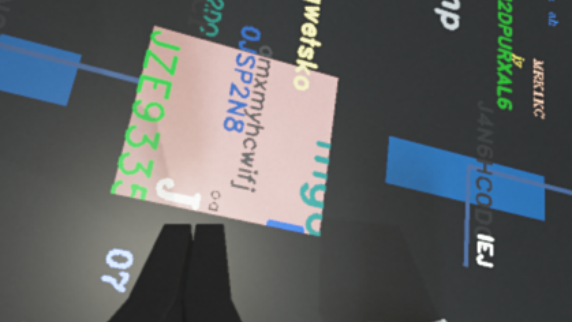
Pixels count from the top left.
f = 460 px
Looking through the camera, the point at 376,62 is about 166 millimetres away.
Looking through the camera, the point at 63,195 is about 121 millimetres away.
Looking through the camera, the point at 516,182 is about 178 millimetres away.
